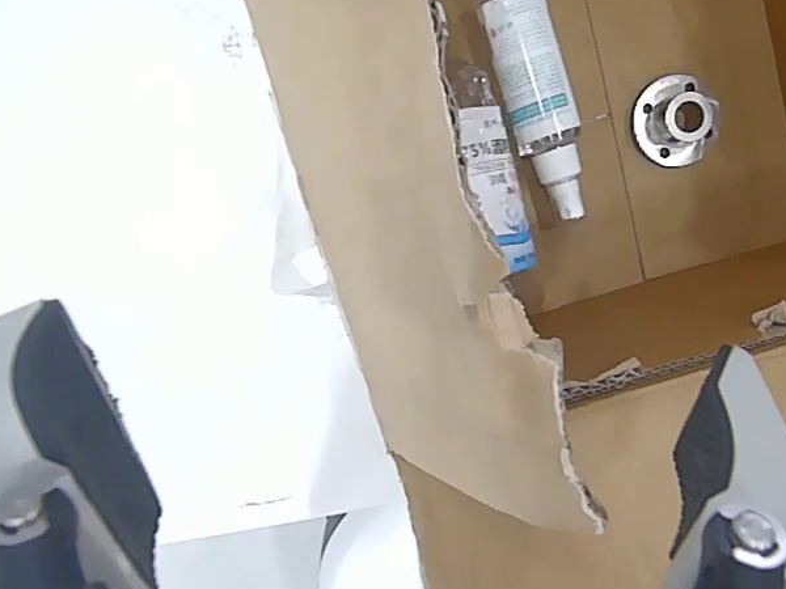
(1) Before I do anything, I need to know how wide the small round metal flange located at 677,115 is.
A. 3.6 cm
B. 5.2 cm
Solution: B. 5.2 cm
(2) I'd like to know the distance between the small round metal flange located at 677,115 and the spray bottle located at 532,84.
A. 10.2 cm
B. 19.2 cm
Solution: A. 10.2 cm
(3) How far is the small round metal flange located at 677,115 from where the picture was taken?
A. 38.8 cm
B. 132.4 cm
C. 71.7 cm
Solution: A. 38.8 cm
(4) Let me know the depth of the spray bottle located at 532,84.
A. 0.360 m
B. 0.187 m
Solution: A. 0.360 m
